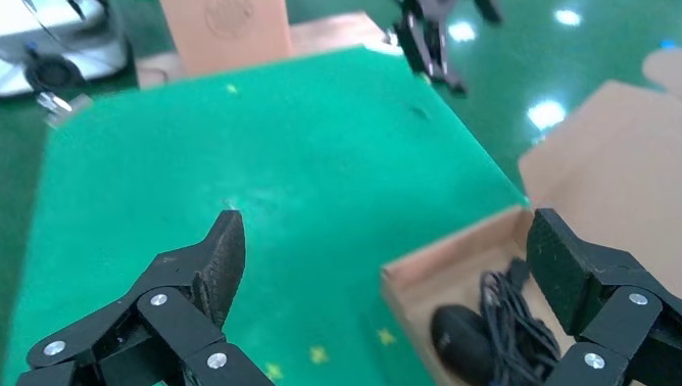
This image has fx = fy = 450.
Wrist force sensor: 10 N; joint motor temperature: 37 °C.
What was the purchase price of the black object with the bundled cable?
The price of that object cannot be determined from the photo.
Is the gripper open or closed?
The gripper is open, with its two black fingers held wide apart.
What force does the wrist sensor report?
The wrist force sensor reports 10 N.
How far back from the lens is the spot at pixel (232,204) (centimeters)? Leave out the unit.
54.6
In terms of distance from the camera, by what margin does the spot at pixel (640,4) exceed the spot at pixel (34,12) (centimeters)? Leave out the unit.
29.2
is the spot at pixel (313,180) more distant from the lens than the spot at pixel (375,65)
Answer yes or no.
no
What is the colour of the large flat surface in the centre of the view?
Green
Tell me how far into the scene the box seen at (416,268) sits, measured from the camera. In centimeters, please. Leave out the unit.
44.9
